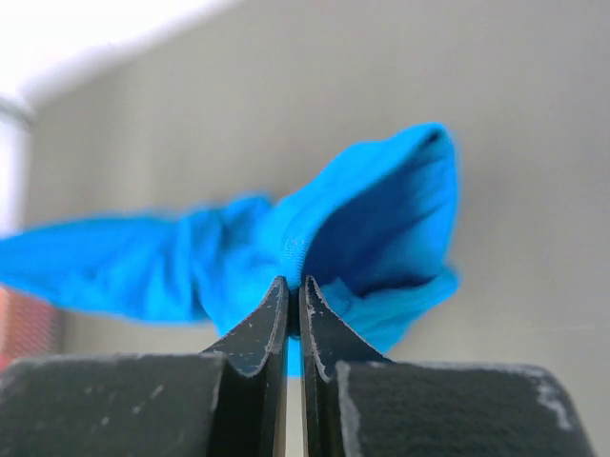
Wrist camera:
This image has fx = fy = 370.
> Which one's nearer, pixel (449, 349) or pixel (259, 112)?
pixel (449, 349)
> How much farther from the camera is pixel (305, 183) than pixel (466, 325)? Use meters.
Estimated 0.114 metres.
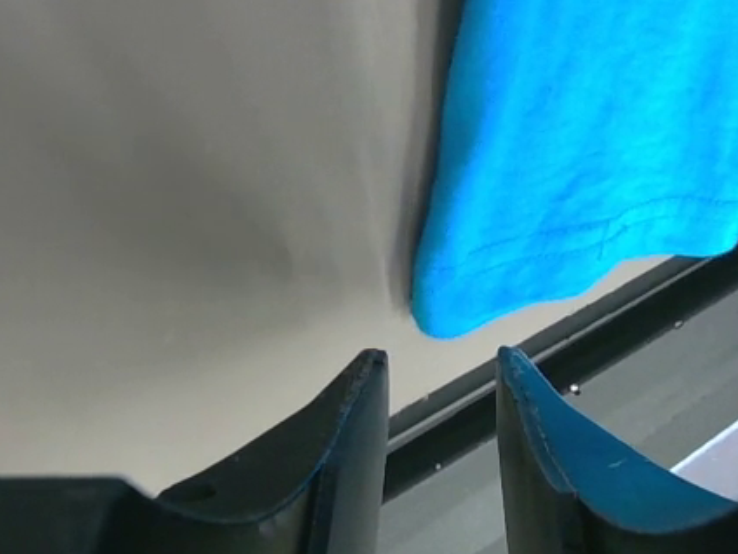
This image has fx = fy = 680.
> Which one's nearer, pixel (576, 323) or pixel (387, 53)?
pixel (387, 53)
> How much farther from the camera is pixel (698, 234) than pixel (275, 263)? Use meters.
Estimated 0.056 metres.
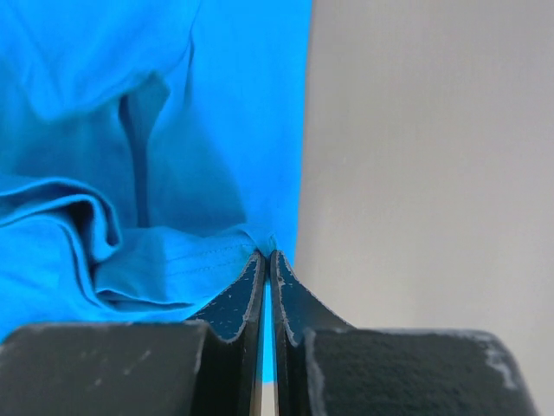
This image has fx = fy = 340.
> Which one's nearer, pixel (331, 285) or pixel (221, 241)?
pixel (221, 241)
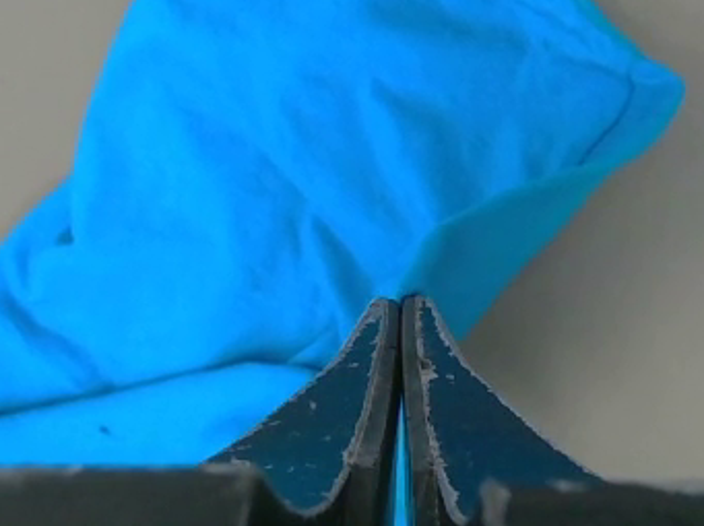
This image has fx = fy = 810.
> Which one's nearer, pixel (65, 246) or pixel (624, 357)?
pixel (624, 357)
